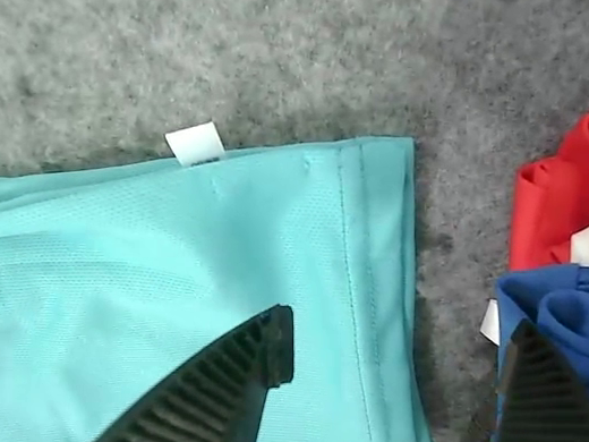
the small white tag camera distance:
16 cm
